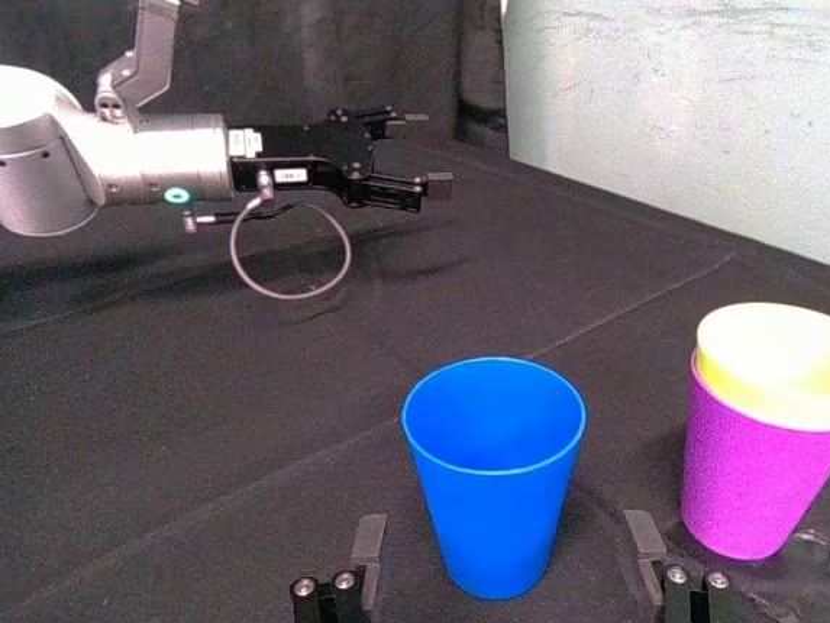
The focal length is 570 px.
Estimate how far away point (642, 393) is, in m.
0.337
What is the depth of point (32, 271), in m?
0.502
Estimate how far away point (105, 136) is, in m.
0.342
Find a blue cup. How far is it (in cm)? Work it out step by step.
Location: (494, 426)
Endpoints: (476, 360), (542, 576)
Apparent size = sqrt((542 - 476)**2 + (576 - 360)**2) = 226 px
Actual size ~ 9.2 cm
Depth = focal length * actual size / apparent size = 570 * 9.2 / 226 = 23.2 cm
